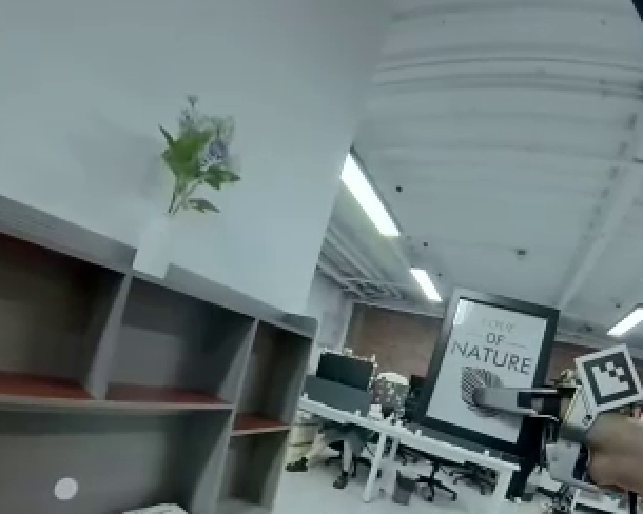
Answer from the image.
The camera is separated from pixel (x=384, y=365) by 4.73 metres.
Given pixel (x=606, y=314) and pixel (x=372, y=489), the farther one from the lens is pixel (x=606, y=314).
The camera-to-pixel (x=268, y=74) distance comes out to 0.88 metres.
